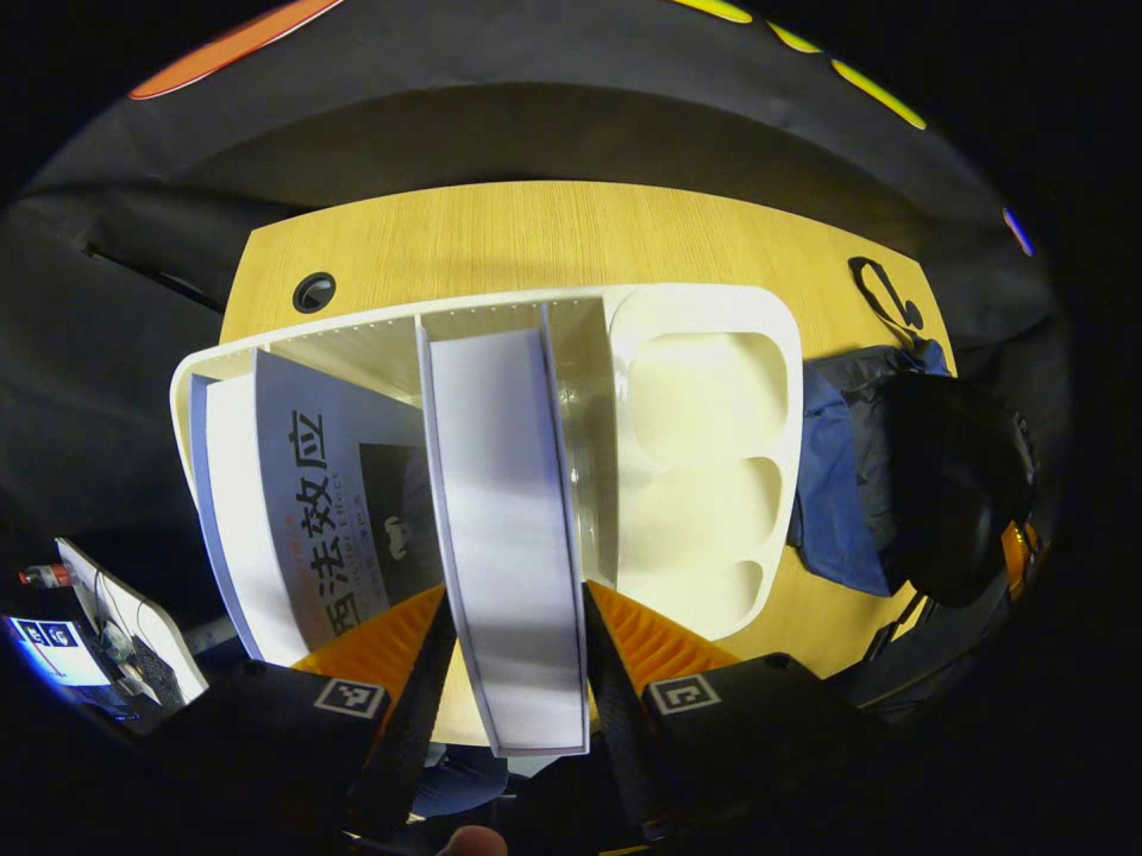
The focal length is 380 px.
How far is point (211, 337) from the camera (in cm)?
55.2
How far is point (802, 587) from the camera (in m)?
0.314
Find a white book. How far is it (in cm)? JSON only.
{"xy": [489, 372], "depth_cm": 10.7}
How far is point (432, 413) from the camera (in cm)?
10.7
